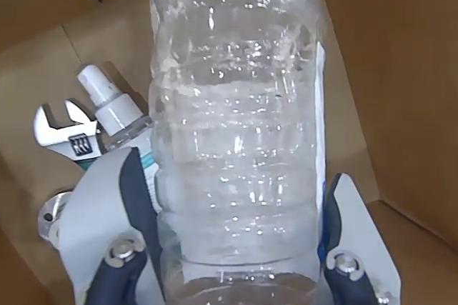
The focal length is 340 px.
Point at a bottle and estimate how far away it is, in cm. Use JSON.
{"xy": [238, 27], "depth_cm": 9.5}
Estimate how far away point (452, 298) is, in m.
0.203
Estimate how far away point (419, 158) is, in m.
0.224
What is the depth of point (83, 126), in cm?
23.8
